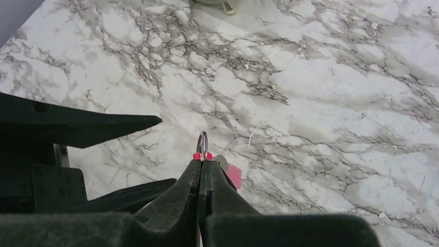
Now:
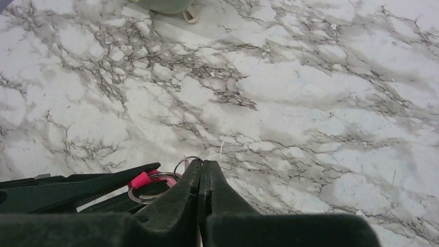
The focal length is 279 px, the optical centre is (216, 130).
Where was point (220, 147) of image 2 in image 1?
[248, 138]
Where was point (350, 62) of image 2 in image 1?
[388, 64]
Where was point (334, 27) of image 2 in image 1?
[374, 27]
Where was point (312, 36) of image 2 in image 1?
[351, 34]
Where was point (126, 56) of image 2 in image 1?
[164, 43]
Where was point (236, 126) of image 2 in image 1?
[266, 119]
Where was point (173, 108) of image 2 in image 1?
[206, 97]
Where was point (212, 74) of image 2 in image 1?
[246, 66]
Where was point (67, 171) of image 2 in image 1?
[103, 148]
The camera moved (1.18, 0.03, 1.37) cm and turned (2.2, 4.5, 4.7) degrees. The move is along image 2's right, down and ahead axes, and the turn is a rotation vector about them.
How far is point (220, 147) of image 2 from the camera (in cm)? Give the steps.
In image 1: (248, 138)
Lens distortion: small
With the camera's turn undone = (248, 138) rotated by (-2.2, -4.5, -4.7) degrees = (227, 147)
Disparity in x = 227 - 220 = 7 px, too small to triangulate
Depth by eye ≈ 39.4 cm
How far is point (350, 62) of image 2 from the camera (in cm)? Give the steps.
In image 1: (388, 64)
Lens distortion: small
With the camera's turn undone = (388, 64) rotated by (-2.2, -4.5, -4.7) degrees = (353, 66)
Disparity in y = 66 - 62 = 4 px, too small to triangulate
Depth by eye ≈ 41.1 cm
